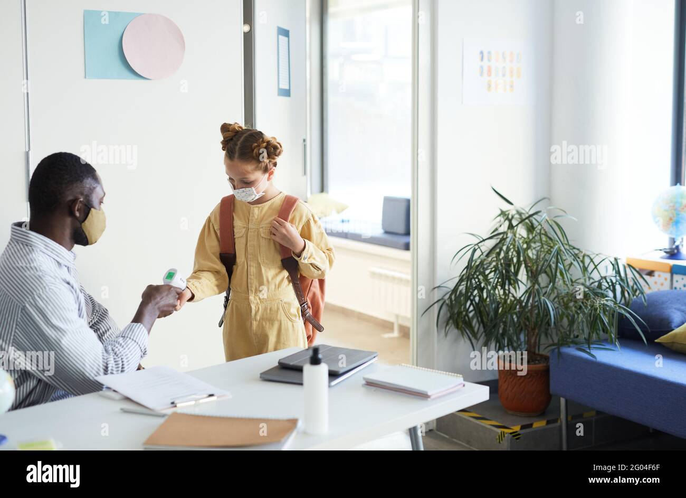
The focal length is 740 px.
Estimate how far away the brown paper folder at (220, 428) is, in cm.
169.0
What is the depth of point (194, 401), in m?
1.938
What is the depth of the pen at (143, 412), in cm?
184.8
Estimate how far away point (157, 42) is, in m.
3.434
